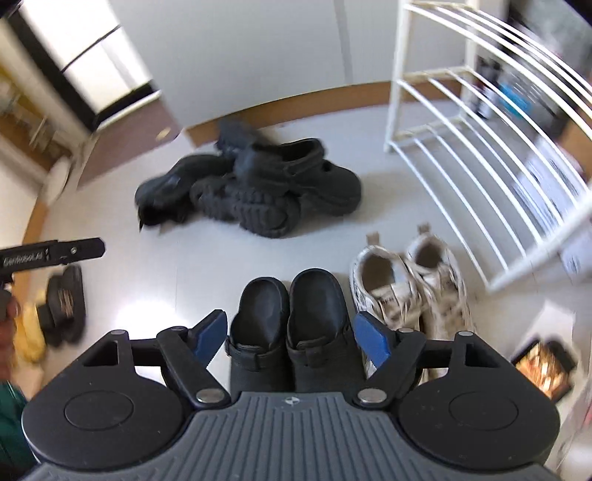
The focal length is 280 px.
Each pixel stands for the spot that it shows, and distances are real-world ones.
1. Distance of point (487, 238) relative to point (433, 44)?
52.2 centimeters.
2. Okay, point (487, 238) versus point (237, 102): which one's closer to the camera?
Point (487, 238).
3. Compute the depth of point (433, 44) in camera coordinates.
49.6 centimeters.
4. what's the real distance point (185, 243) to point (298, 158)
34.6 centimeters.
